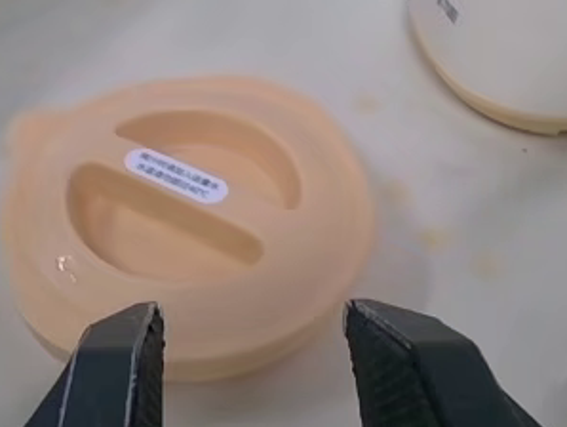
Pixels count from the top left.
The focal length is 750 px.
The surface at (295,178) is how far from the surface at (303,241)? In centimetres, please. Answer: ~3.0 cm
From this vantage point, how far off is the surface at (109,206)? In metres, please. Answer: Close to 0.267 m.
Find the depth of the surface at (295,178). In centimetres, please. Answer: 28.2 cm from the camera.
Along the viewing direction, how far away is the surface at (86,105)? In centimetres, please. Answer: About 30.0 cm.
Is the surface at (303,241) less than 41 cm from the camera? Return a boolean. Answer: true
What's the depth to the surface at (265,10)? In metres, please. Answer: It's roughly 0.376 m from the lens.
